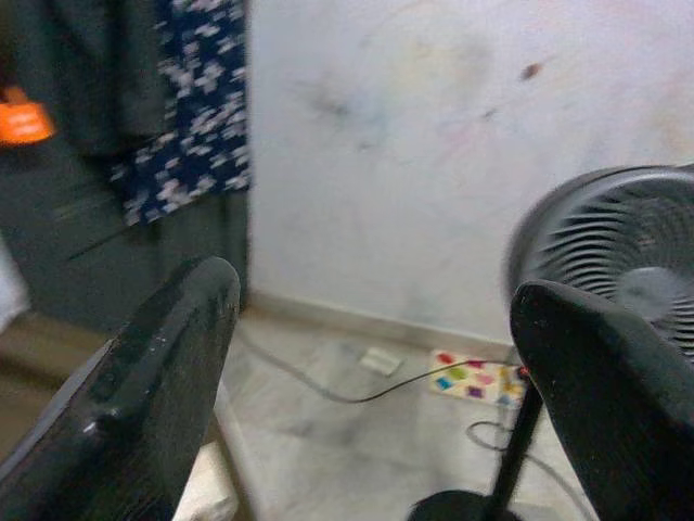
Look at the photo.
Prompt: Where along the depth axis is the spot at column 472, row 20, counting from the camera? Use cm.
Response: ~100.6 centimeters.

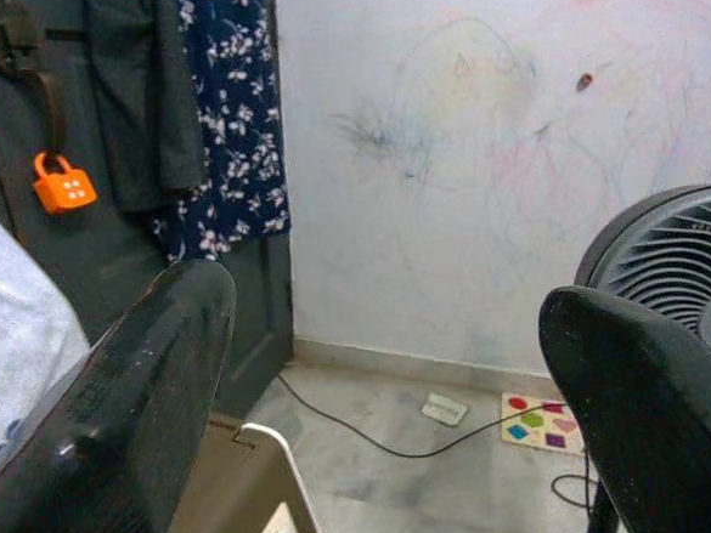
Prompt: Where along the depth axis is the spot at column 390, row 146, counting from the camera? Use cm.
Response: ~119.7 centimeters.

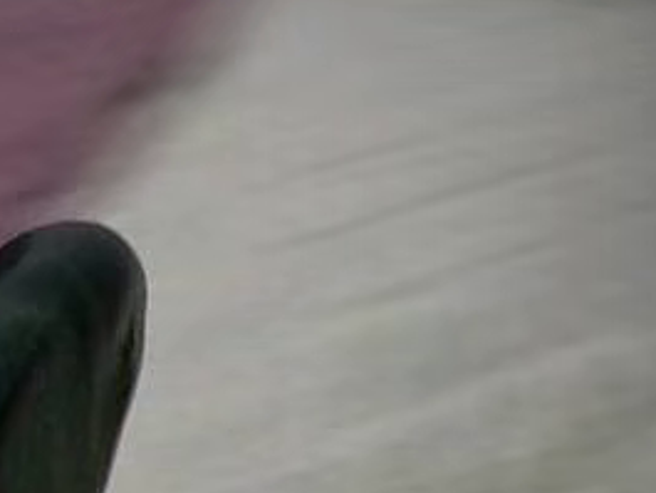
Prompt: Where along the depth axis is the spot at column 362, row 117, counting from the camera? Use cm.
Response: ~89.0 centimeters.

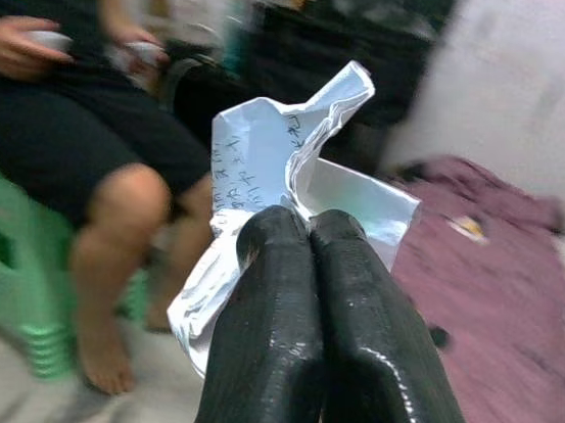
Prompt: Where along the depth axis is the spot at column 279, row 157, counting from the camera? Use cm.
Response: ~12.6 centimeters.

